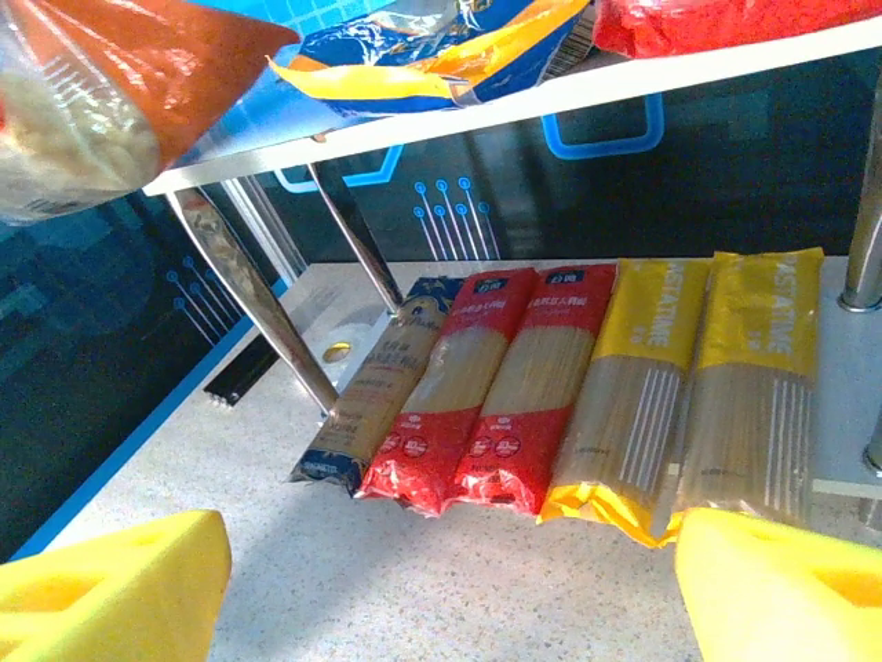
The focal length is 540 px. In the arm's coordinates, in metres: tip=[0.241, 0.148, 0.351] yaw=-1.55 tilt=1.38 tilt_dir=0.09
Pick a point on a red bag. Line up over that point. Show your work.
Red bag: at (636, 28)
Spot straight below the gripper: below the picture
Error right in the picture ≈ 0.083 m
Error up in the picture ≈ 0.172 m
Picture right, in the arm's axes = (cos(yaw), sin(yaw)) = (cos(-1.55), sin(-1.55)) = (0.021, -1.000)
Picture up, in the arm's axes = (-sin(yaw), cos(yaw)) = (1.000, 0.021)
Move = error right · picture right + error up · picture up = 0.083 · (0.021, -1.000) + 0.172 · (1.000, 0.021) = (0.174, -0.079) m
New position = tip + move = (0.241, 0.148) + (0.174, -0.079) = (0.415, 0.069) m
Distance to move = √(0.174² + (-0.079)²) = 0.191 m
Lined up already (within 0.02 m)? 0.191 ≥ 0.02, so no
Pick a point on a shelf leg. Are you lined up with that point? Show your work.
Shelf leg: at (210, 233)
Spot straight below the gripper: below the picture
Error right in the picture ≈ -0.214 m
Error up in the picture ≈ 0.335 m
Picture right, in the arm's axes = (cos(yaw), sin(yaw)) = (cos(-1.55), sin(-1.55)) = (0.021, -1.000)
Picture up, in the arm's axes = (-sin(yaw), cos(yaw)) = (1.000, 0.021)
Move = error right · picture right + error up · picture up = -0.214 · (0.021, -1.000) + 0.335 · (1.000, 0.021) = (0.331, 0.221) m
New position = tip + move = (0.241, 0.148) + (0.331, 0.221) = (0.572, 0.369) m
Distance to move = √(0.331² + 0.221²) = 0.398 m
Lined up (within 0.02 m)? 0.398 ≥ 0.02, so no
